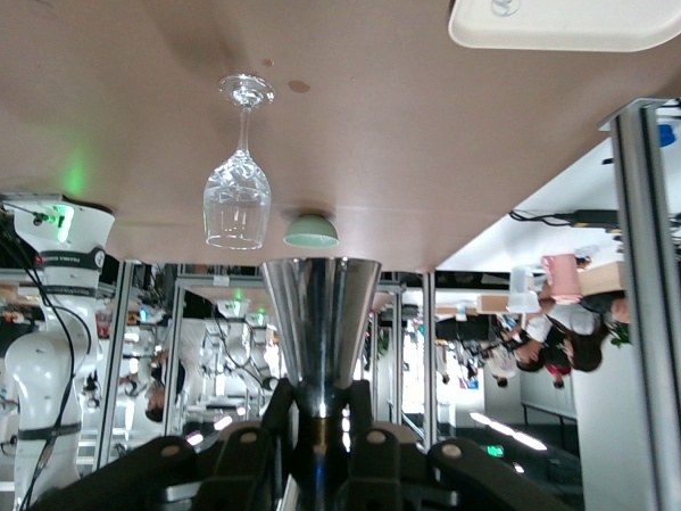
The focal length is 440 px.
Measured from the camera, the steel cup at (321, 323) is 12.9cm away.
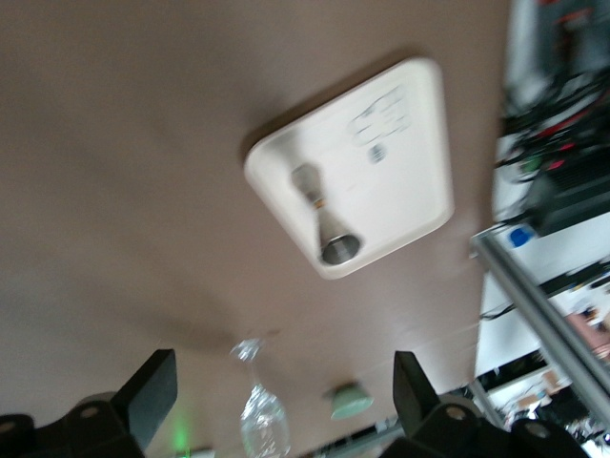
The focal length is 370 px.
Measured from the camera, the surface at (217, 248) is 48.5cm away.
